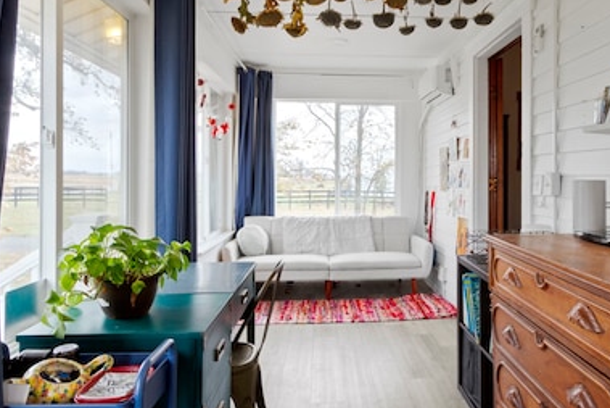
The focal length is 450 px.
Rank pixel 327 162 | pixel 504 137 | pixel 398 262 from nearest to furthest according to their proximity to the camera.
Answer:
pixel 504 137 < pixel 398 262 < pixel 327 162

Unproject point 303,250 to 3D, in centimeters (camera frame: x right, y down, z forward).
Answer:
(2, 51, 523)

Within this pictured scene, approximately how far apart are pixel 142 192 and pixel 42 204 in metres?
0.78

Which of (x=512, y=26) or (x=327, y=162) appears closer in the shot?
(x=512, y=26)

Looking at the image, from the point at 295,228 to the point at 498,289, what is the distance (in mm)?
3638

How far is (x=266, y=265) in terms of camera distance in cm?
473

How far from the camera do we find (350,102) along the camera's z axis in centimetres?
562

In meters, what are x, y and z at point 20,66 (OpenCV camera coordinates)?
(-1.05, -0.52, 1.86)

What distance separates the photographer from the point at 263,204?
221 inches

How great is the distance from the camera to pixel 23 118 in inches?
74.2

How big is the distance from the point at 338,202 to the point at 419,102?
164 centimetres

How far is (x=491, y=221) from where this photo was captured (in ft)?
12.2

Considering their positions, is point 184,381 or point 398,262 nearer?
point 184,381

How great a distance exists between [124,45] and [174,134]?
57 cm

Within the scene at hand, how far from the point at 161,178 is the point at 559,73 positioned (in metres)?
2.34

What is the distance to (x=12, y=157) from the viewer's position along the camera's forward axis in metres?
1.84

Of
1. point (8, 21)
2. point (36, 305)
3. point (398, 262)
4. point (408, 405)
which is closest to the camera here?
point (8, 21)

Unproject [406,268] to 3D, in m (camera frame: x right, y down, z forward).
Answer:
(1.10, 0.68, 4.77)

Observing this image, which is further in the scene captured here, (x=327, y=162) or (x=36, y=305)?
(x=327, y=162)

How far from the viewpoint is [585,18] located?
2013 millimetres

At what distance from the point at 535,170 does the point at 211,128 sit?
3268 millimetres

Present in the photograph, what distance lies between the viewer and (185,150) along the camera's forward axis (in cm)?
289

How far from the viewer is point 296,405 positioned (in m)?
2.67
